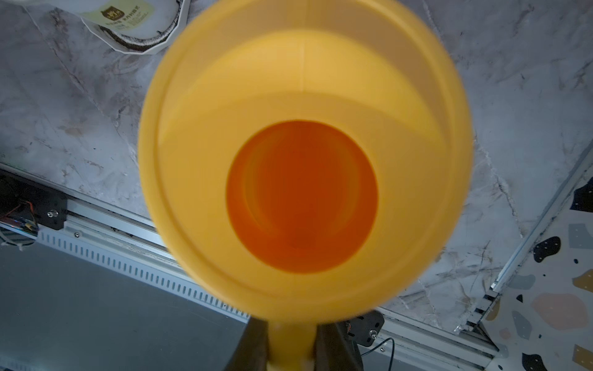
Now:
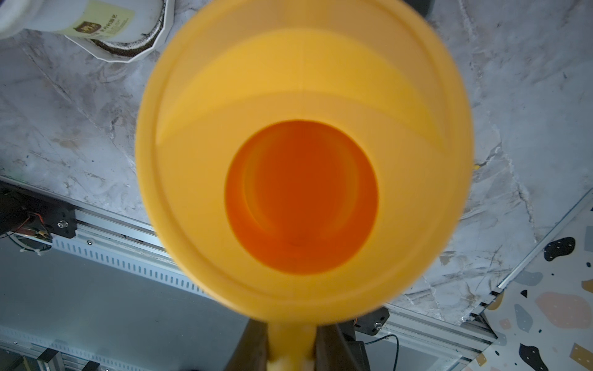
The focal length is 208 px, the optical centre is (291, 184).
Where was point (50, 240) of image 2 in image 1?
[35, 233]
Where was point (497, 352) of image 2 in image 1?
[500, 367]
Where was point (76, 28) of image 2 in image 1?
[103, 12]
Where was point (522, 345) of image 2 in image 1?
[524, 354]
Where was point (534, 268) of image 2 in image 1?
[526, 271]
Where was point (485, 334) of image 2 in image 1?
[486, 346]
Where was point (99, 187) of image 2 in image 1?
[96, 175]
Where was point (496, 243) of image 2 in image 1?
[484, 238]
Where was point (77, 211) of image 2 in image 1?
[69, 201]
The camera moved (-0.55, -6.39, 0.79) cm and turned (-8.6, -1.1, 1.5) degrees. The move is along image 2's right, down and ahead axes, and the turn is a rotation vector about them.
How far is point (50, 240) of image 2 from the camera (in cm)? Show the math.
In image 1: (35, 233)
Lens distortion: small
Without the rotation = (35, 233) rotated by (8.6, 1.1, -1.5) degrees = (52, 206)
Disparity in y = 206 - 240 = -34 px
Pixels from centre = 206 - 184 = 22 px
Depth = (focal length * move down - pixels from centre * move ahead) / disparity = (208 * (-6.39) - 22 * 0.79) / (-34) = (-1329.12 - 17.38) / (-34) = -1346.5 / (-34) = 39.6 cm
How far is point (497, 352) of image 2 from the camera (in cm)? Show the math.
In image 1: (500, 367)
Lens distortion: small, but non-square pixels can throw off triangulation
Estimated depth ≈ 39.4 cm
